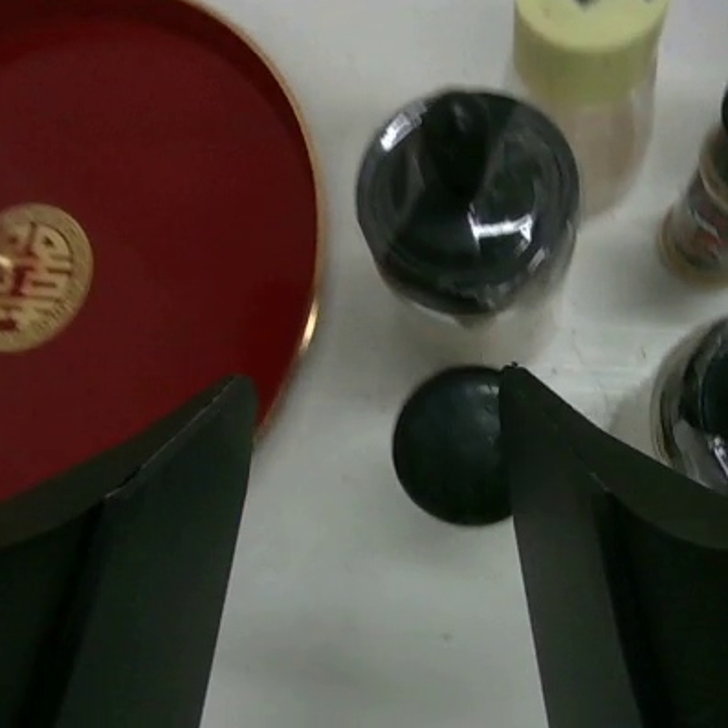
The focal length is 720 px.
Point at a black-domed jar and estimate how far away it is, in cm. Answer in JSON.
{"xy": [466, 187], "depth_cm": 18.5}
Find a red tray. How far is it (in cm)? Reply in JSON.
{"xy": [92, 123], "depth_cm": 35.1}
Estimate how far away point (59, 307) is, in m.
0.322
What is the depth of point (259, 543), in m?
0.282
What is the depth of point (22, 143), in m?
0.353
